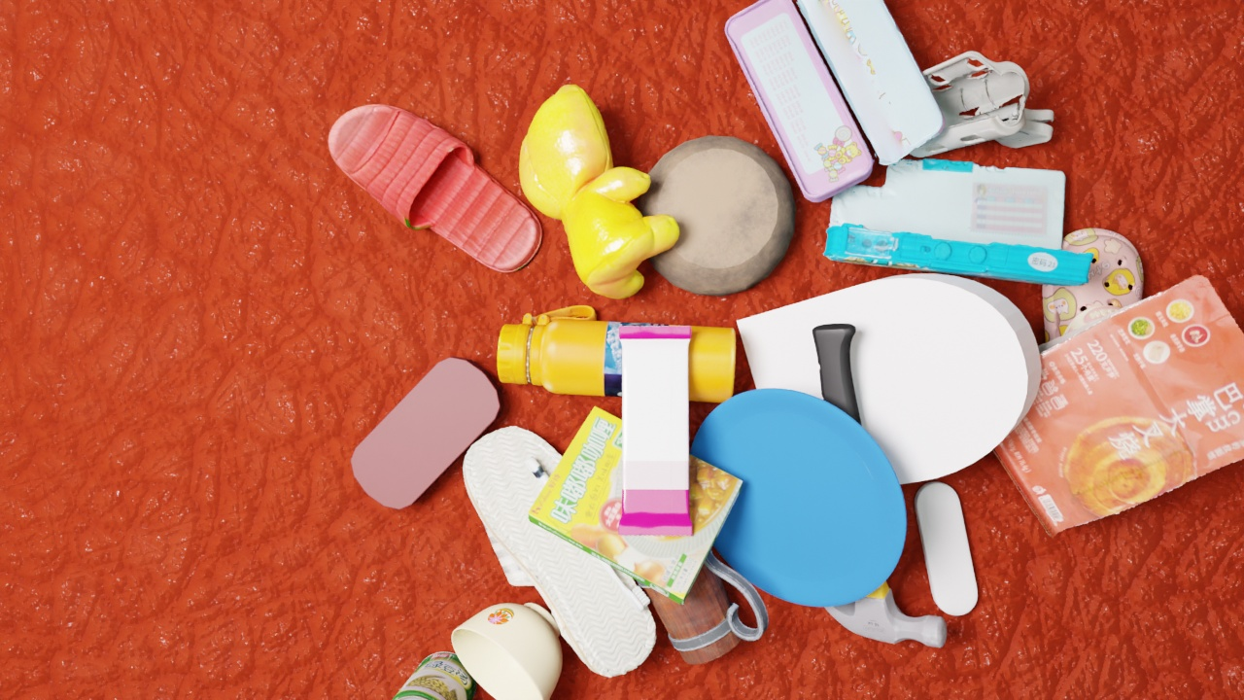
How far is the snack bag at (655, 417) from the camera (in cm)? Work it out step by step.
Opposite edges: (656, 325), (655, 535)
True span across the view ≈ 19.7 cm
Span in pixels = √((656 − 655)² + (535 − 325)²) = 210 px
Focal length ≈ 890 px
Depth = focal length × true span ÷ span in pixels = 890 × 19.7 ÷ 210 = 83.5 cm
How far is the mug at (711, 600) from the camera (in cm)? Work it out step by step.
Opposite edges: (667, 635), (757, 590)
True span across the view ≈ 9.9 cm
Span in pixels = √((757 − 667)² + (635 − 590)²) = 101 px
Depth = focal length × true span ÷ span in pixels = 890 × 9.9 ÷ 101 = 87.2 cm
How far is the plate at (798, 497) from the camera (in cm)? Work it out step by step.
Opposite edges: (798, 391), (798, 605)
True span across the view ≈ 20.6 cm
Span in pixels = 605 − 391 = 214 px
Depth = focal length × true span ÷ span in pixels = 890 × 20.6 ÷ 214 = 85.7 cm
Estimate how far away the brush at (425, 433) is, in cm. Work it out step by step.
Opposite edges: (483, 373), (365, 492)
True span across the view ≈ 17.4 cm
Span in pixels = √((483 − 365)² + (492 − 373)²) = 168 px
Depth = focal length × true span ÷ span in pixels = 890 × 17.4 ÷ 168 = 92.2 cm
